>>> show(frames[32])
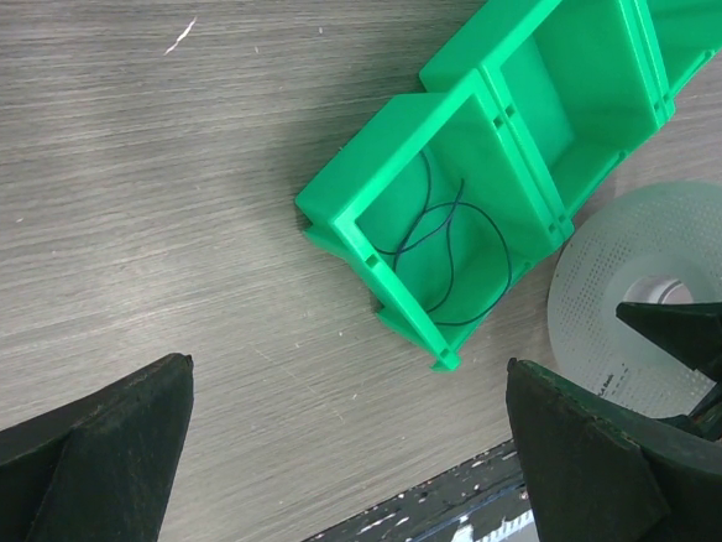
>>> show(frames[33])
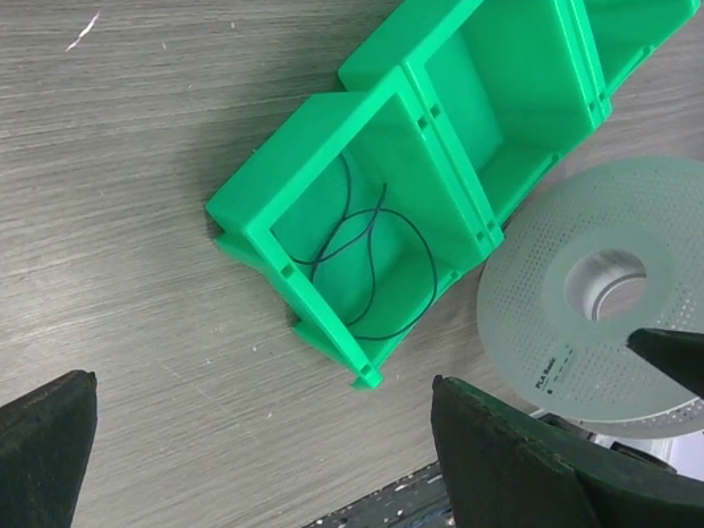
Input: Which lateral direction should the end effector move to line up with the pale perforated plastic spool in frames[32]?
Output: Right
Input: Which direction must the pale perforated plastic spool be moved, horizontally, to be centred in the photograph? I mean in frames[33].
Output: Left
